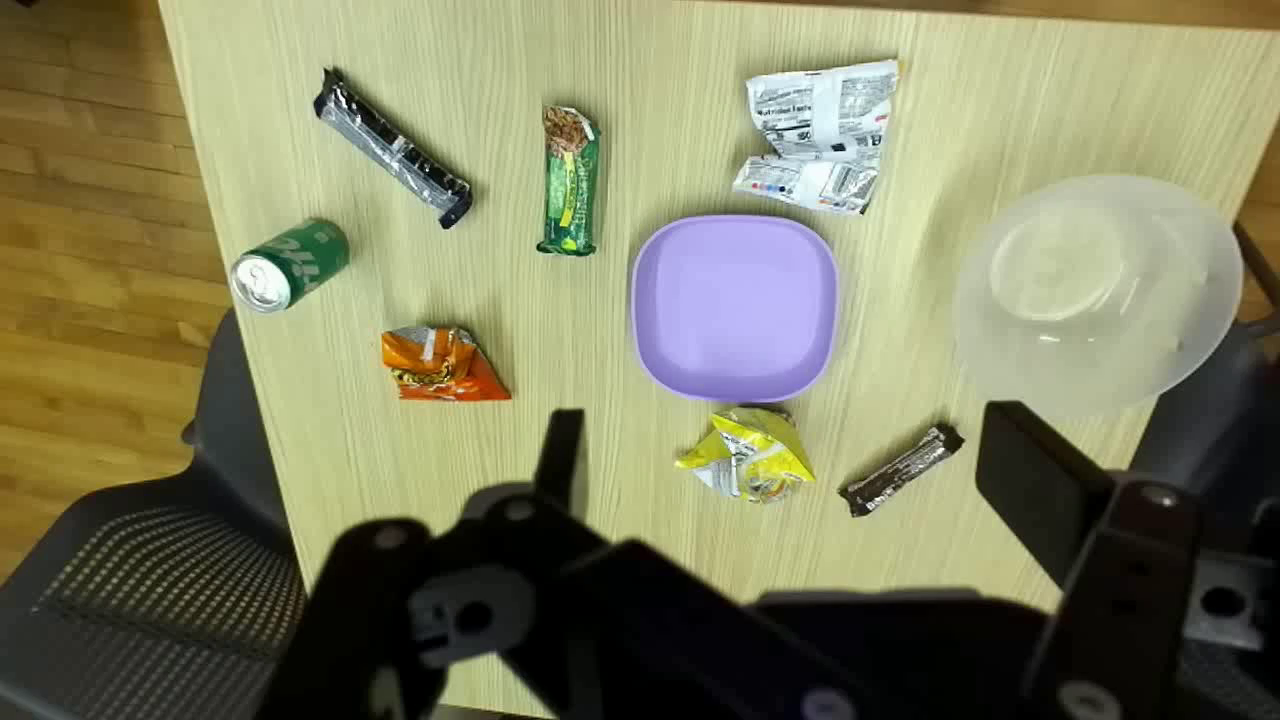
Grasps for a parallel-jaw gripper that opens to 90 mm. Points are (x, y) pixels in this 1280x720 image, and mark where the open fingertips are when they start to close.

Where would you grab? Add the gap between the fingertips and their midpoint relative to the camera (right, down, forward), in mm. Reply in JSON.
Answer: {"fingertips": [[539, 179], [608, 187]], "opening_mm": 63, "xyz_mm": [-64, -149, 644]}

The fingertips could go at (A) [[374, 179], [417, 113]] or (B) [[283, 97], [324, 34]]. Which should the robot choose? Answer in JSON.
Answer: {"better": "A", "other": "misses"}

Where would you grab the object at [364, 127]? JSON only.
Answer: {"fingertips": [[380, 178], [422, 124]]}

